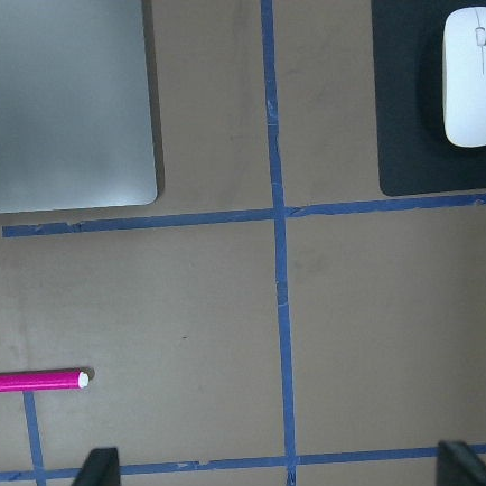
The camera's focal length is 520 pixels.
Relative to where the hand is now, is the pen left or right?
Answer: Aligning the TCP with the pen requires a shift to the left.
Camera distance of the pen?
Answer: Relative to the camera, the pen sits at a depth of 486 mm.
